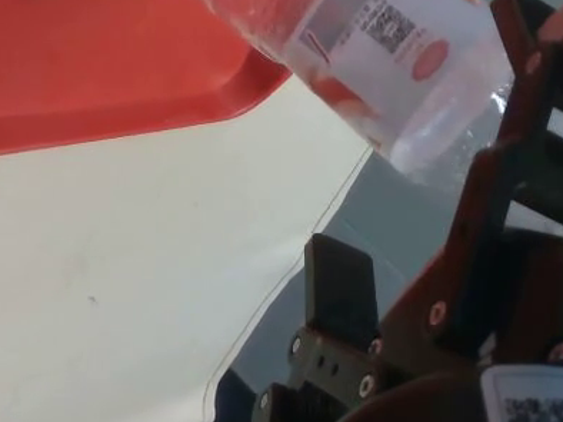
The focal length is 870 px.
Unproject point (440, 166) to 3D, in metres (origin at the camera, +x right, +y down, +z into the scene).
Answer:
(0.050, -0.014, 0.272)

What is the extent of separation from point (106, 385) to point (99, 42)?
353 mm

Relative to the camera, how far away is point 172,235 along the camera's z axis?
0.577 meters

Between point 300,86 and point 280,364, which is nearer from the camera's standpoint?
point 300,86

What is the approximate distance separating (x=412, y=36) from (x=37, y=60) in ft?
0.578

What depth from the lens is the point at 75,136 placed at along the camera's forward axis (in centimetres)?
39.8

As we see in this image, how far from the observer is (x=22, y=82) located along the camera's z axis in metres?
0.371

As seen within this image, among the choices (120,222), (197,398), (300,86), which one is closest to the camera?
(120,222)

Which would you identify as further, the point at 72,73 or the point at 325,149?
the point at 325,149

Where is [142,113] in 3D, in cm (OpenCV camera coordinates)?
(-6.9, -4.8, 43.7)

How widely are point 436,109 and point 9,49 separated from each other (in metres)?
0.183

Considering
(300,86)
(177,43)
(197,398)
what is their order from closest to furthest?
(177,43) → (300,86) → (197,398)

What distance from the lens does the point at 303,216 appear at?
72.9 cm

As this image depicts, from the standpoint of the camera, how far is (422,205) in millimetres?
1426

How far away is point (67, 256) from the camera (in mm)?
499

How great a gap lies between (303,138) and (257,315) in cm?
25.3

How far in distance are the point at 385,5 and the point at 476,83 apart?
3.7cm

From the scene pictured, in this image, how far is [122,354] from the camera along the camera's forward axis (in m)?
0.650

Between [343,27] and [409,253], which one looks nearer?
[343,27]

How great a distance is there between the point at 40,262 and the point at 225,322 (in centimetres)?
30.4

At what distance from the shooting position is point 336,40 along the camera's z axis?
0.897 feet

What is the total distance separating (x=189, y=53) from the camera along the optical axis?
1.460 ft

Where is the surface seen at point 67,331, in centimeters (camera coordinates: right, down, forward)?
(-13.7, 7.7, 56.2)
